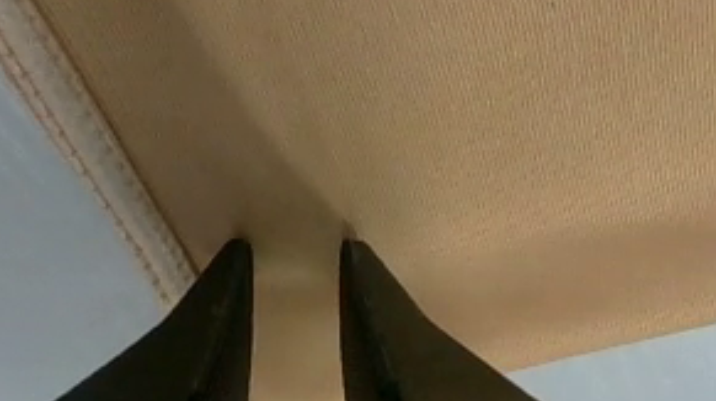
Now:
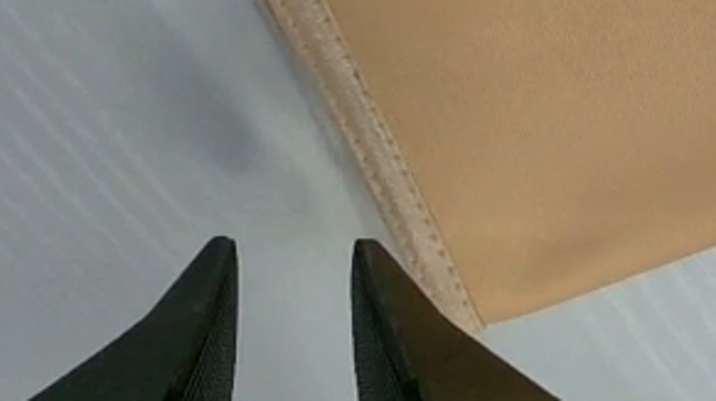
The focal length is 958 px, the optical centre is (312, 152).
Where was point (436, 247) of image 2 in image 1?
hidden
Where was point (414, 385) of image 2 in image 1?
on the gripper
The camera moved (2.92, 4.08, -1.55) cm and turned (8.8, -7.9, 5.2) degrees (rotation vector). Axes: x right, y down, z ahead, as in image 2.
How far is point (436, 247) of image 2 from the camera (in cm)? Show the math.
Same point in image 1: hidden, so can't triangulate
Depth by eye ≈ 17.2 cm
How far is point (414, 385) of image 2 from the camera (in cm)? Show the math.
Same point in image 1: it moves with the camera, so can't triangulate
Depth by eye ≈ 8.8 cm
